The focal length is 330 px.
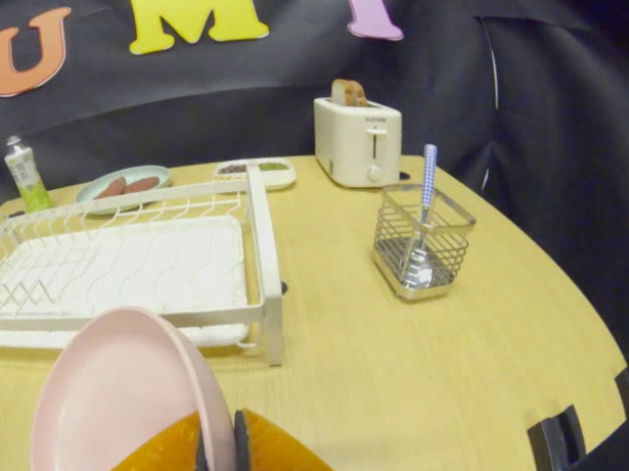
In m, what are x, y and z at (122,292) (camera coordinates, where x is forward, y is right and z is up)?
(0.311, -0.208, -0.068)

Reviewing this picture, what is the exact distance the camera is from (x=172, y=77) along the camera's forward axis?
685 millimetres

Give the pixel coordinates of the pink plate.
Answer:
(119, 401)

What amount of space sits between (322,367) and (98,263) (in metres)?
0.320

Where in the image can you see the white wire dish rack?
[103,268]

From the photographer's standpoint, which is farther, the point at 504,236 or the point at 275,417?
the point at 504,236

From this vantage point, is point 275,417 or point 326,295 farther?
point 326,295

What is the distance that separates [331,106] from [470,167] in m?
0.657

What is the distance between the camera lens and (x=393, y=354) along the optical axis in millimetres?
283

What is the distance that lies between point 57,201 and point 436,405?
2.769 ft

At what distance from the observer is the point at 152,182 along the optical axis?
0.619m

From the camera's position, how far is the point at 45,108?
0.603 m

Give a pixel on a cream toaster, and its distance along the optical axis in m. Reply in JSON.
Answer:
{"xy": [357, 140], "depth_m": 0.542}

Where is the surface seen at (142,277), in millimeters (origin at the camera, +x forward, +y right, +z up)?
(339, -196, -52)

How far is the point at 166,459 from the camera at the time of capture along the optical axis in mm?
81

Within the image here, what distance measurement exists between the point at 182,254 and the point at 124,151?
570mm

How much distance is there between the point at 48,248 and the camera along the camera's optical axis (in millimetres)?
393

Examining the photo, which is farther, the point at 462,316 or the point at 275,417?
the point at 462,316

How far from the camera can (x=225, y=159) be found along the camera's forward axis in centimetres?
83.7

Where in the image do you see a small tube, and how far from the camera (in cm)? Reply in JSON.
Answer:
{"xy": [27, 176], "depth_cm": 47.2}

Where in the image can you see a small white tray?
(257, 172)

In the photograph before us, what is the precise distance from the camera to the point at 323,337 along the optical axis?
0.987 feet

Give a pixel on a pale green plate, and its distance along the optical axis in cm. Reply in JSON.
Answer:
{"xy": [144, 172], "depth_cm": 67.6}
